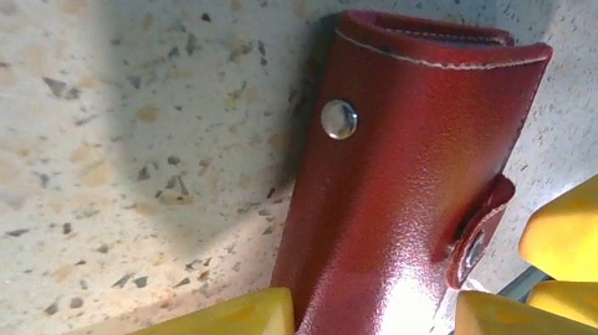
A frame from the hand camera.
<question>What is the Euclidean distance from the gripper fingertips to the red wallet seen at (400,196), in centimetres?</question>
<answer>2.5</answer>
